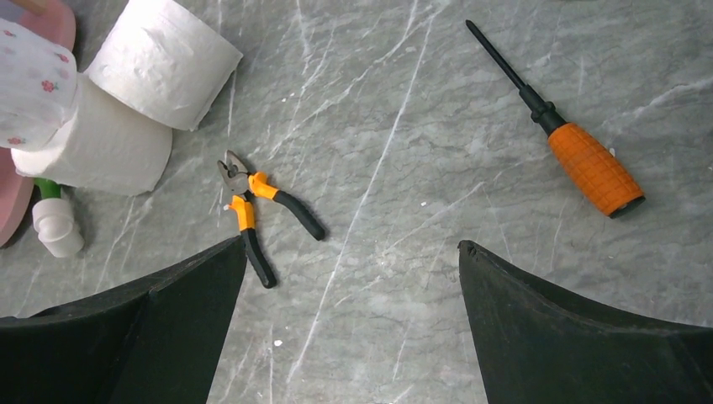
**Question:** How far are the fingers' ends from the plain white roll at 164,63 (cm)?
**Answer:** 28.6

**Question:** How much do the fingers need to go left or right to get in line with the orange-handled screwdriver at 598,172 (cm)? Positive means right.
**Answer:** +14.6

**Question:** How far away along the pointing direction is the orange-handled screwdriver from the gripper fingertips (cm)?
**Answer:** 7.0

